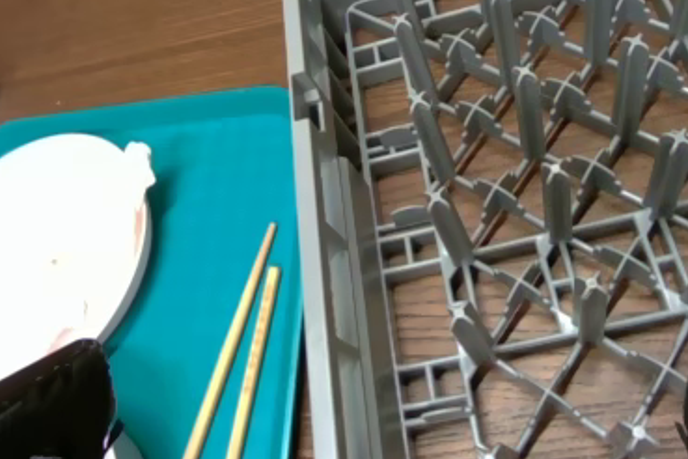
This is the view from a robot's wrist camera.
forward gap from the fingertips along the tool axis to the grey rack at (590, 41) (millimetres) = 274
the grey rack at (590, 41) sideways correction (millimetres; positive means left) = -111
